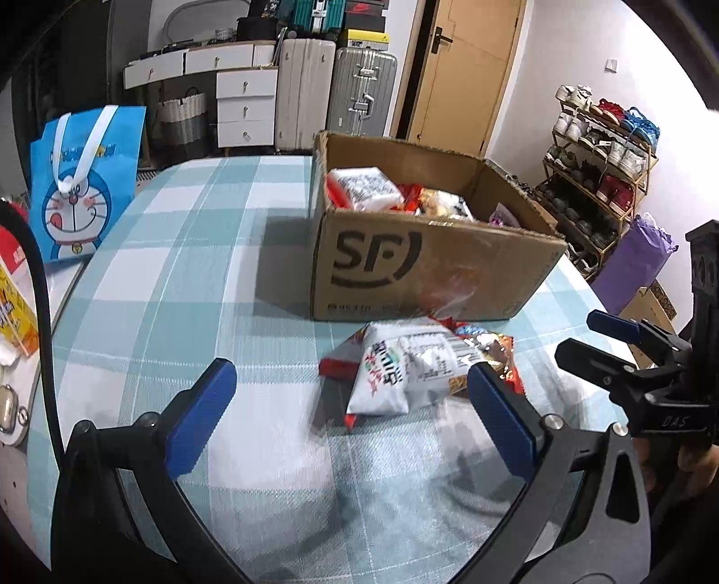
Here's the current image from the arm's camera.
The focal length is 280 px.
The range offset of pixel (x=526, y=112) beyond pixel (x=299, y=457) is 1.90 meters.
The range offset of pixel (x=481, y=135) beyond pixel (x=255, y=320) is 2.36 meters.
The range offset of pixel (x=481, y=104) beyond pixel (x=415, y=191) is 2.02 meters.
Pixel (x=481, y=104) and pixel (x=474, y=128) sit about 0.31 meters from each other.
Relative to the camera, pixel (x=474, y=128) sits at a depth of 2.52 meters.
